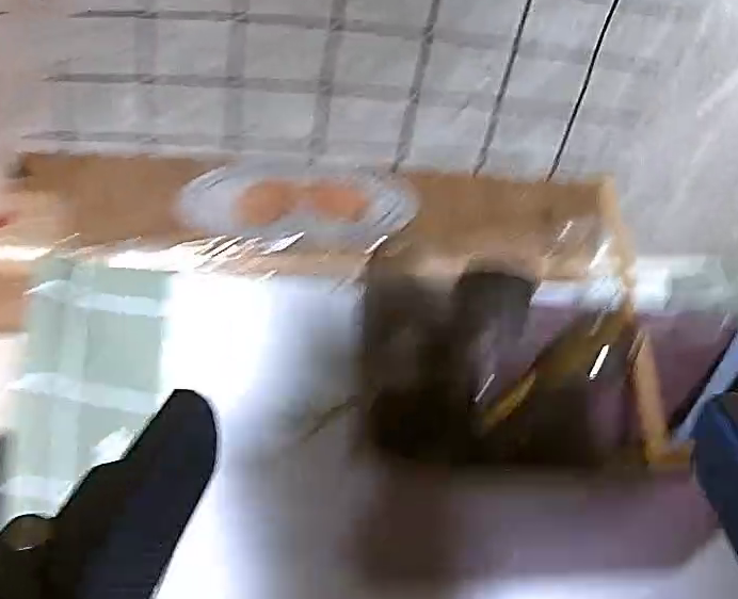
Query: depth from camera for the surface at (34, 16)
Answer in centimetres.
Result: Approximately 23.2 centimetres
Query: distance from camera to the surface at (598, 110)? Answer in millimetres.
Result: Approximately 297 millimetres
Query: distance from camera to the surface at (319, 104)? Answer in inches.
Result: Approximately 11.1 inches
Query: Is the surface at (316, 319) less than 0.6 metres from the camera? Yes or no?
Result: Yes
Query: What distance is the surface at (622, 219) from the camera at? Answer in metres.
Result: Approximately 0.351 metres
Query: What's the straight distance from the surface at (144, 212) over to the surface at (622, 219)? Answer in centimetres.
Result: Approximately 25.9 centimetres
